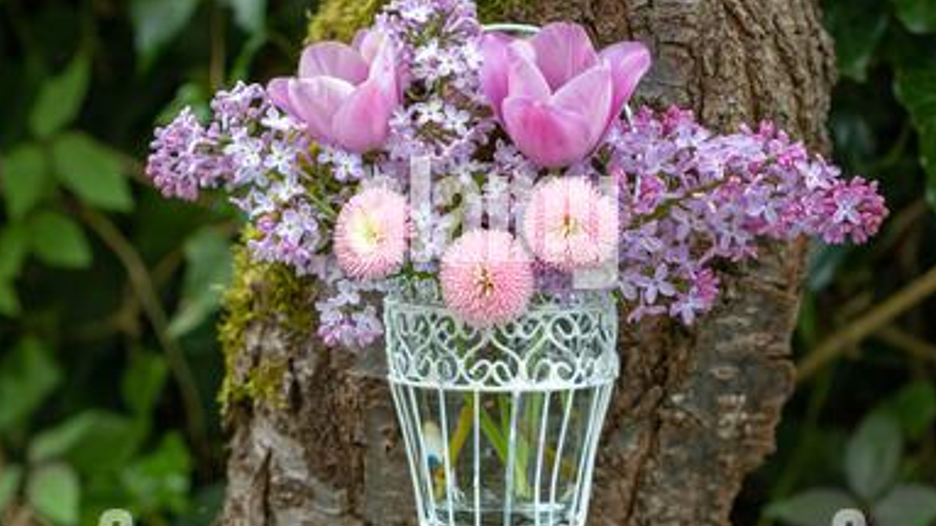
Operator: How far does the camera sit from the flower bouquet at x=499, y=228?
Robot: 1055 mm
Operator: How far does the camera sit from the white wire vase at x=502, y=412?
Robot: 1106 mm
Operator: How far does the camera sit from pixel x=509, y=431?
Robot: 1101 mm
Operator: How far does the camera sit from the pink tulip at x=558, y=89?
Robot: 1068 mm
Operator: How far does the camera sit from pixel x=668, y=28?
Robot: 1174 mm
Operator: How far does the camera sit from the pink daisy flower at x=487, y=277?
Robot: 1030 mm
